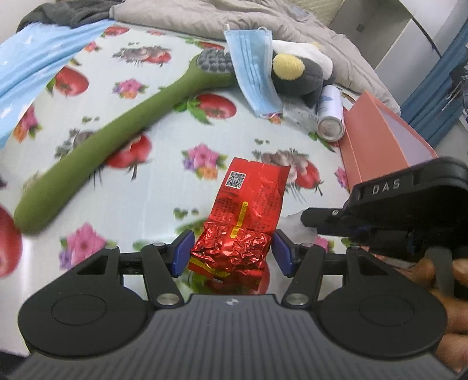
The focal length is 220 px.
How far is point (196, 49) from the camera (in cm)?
43.4
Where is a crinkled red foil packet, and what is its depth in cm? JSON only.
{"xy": [230, 252], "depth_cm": 13.7}
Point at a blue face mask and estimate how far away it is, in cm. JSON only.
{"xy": [251, 48], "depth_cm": 35.7}
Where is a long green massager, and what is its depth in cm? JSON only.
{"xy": [210, 70], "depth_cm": 33.6}
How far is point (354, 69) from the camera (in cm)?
67.3
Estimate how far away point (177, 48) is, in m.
0.412
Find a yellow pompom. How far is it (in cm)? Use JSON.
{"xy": [288, 66], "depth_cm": 33.5}
